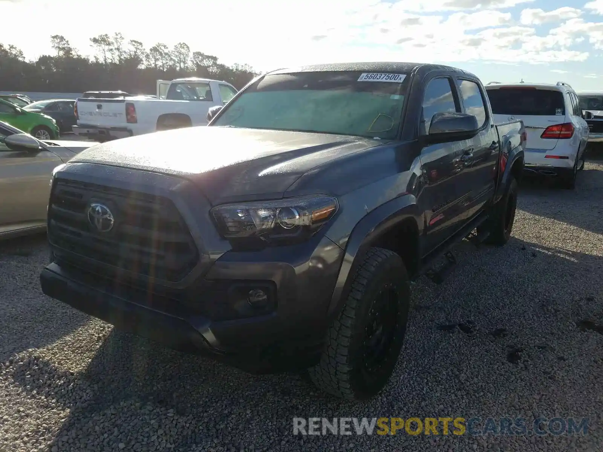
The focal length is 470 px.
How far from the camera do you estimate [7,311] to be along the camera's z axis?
3428mm

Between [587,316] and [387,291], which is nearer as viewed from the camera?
[387,291]

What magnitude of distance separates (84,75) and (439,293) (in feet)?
166

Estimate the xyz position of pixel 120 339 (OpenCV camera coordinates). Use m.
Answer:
(-1.20, 0.75, 3.11)

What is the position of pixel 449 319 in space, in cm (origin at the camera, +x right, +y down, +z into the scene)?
(113, 72, 361)

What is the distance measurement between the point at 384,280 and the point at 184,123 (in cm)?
858

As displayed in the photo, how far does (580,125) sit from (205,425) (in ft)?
29.8

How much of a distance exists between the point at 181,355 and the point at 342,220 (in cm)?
151

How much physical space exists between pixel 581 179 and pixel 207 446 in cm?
1090

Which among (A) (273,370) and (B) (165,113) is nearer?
(A) (273,370)

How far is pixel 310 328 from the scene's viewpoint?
2076mm

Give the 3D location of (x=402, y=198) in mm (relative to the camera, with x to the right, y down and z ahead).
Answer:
(560, -151, 2596)

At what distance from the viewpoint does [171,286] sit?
6.73ft

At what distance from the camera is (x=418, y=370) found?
2902mm

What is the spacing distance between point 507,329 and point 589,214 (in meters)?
4.86

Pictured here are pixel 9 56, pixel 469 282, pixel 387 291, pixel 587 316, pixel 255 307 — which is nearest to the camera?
pixel 255 307

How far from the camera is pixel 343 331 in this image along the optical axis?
2230 mm

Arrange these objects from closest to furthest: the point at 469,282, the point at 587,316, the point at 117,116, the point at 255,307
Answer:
the point at 255,307 < the point at 587,316 < the point at 469,282 < the point at 117,116

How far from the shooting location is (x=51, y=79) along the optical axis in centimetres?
4522

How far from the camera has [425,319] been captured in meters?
3.60

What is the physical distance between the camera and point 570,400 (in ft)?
8.68

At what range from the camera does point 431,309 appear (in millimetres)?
3770

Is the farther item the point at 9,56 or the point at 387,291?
the point at 9,56
